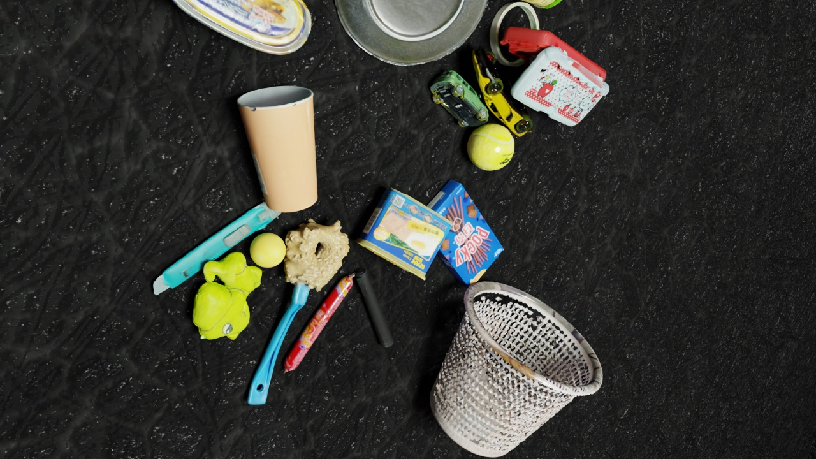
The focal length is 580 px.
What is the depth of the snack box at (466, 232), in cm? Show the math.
Edges: (436, 194), (485, 271)
Physical size across the line of sight ≈ 13.5 cm
Size in the image = sqrt((485 - 436)^2 + (271 - 194)^2) = 91 px
Distance from the camera = focal length * physical size / size in the image = 580 * 13.5 / 91 = 86.0 cm
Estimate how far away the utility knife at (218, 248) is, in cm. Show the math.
Edges: (152, 289), (270, 210)
Physical size across the line of sight ≈ 15.7 cm
Size in the image = sqrt((270 - 152)^2 + (289 - 210)^2) = 142 px
Distance from the camera = focal length * physical size / size in the image = 580 * 15.7 / 142 = 64.1 cm
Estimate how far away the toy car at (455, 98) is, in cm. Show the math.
Edges: (437, 78), (484, 124)
Physical size across the line of sight ≈ 8.7 cm
Size in the image = sqrt((484 - 437)^2 + (124 - 78)^2) = 66 px
Distance from the camera = focal length * physical size / size in the image = 580 * 8.7 / 66 = 76.5 cm
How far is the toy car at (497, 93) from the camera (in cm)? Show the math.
Edges: (472, 51), (523, 135)
Physical size across the line of sight ≈ 13.4 cm
Size in the image = sqrt((523 - 472)^2 + (135 - 51)^2) = 98 px
Distance from the camera = focal length * physical size / size in the image = 580 * 13.4 / 98 = 79.3 cm
